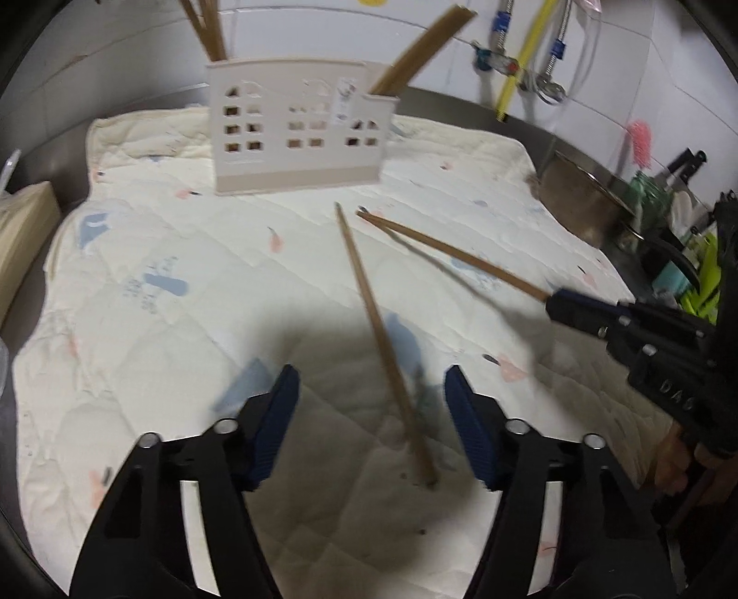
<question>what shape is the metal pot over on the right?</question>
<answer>it's round.</answer>
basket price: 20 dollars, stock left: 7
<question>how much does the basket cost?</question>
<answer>the basket costs 20 dollars.</answer>
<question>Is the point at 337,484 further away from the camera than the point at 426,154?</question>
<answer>no</answer>
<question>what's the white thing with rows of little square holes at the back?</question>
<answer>it's a plastic basket holding some chopsticks.</answer>
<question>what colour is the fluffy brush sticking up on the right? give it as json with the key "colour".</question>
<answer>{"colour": "pink"}</answer>
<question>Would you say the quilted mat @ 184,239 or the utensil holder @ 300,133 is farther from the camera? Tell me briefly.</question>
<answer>The utensil holder is deeper.</answer>
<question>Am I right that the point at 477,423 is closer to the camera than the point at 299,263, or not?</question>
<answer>yes</answer>
